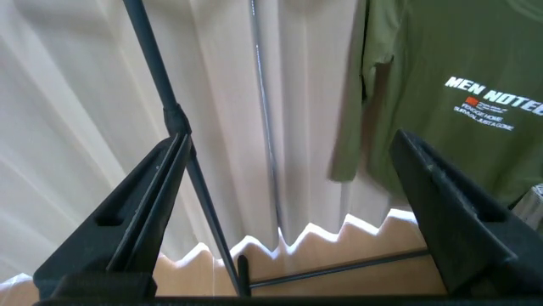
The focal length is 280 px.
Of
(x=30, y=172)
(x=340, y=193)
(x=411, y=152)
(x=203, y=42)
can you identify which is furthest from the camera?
(x=340, y=193)

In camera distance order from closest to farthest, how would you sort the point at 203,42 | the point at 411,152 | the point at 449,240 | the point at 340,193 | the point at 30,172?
the point at 449,240, the point at 411,152, the point at 203,42, the point at 30,172, the point at 340,193

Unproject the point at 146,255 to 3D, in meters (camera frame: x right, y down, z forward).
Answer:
(-0.051, 0.042, 0.114)

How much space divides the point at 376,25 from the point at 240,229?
86.1 cm

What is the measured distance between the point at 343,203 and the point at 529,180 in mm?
591

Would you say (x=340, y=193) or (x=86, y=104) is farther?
(x=340, y=193)

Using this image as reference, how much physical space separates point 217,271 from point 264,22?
0.932 meters

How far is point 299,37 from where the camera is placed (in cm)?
60.3

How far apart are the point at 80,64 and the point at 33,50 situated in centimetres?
7.4

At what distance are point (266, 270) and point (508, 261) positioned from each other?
1.084 m

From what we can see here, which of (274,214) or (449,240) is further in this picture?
(274,214)

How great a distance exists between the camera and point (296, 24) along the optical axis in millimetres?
581

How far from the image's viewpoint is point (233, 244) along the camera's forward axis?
1134mm

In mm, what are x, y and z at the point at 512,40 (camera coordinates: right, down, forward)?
(323, -149, 373)

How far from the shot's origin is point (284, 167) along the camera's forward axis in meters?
0.795

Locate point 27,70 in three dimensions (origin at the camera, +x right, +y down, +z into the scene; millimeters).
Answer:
(-489, -166, 562)

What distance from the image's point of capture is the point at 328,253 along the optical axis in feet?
3.629

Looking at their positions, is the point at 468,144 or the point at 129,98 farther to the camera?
the point at 129,98

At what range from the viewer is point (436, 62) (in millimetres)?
451

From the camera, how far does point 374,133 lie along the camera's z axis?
61.6 centimetres

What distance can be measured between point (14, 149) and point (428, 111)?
3.026 feet

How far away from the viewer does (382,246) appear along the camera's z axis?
43.42 inches

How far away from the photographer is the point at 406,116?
21.46 inches
